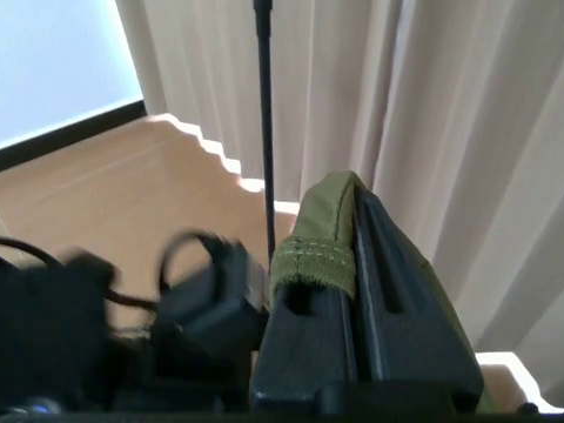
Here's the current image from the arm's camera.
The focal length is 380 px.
Query: What is the depth value of the spot at [193, 252]? Measure in cm.
Result: The spot at [193, 252] sits about 131 centimetres away.
Query: How far is the spot at [8, 201] from me, looking through this camera? Measure in cm.
Result: The camera is 156 centimetres from the spot at [8, 201].
Query: What's the distance between the spot at [20, 215] and the spot at [150, 202]? Measure in cm.
Result: ~49 centimetres
Query: I'm trying to figure out if the spot at [150, 202] or the spot at [281, 55] is closer to the camera. Which?
Result: The spot at [281, 55] is closer.
Query: I'd like the distance from the camera to the spot at [49, 56]. Measure in cm.
Result: Somewhere near 162 centimetres.
Query: Estimate the camera's range to the spot at [20, 215]. Measure in cm.
Result: The camera is 150 centimetres from the spot at [20, 215].
Query: Is the spot at [203, 212] nearer than 300 centimetres to the camera or not? Reply YES or NO.
Result: YES
